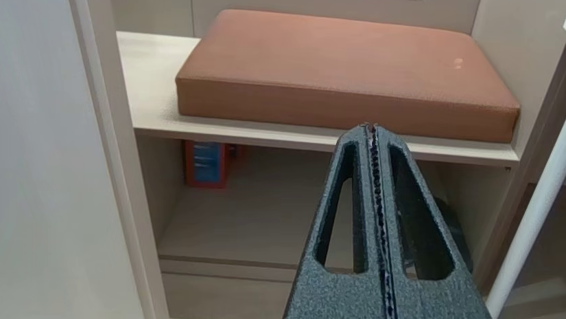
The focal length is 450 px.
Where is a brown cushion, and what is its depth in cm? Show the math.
Pixel: (345, 69)
Edge pixels: (186, 60), (507, 88)
Size in pixels = √((507 − 186)² + (88 − 60)²) = 322 px
Real size ≈ 68.1 cm
Depth = focal length × real size / size in pixels = 450 × 68.1 / 322 = 95.2 cm
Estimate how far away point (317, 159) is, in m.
1.389
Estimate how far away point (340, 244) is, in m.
1.162
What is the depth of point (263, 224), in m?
1.190
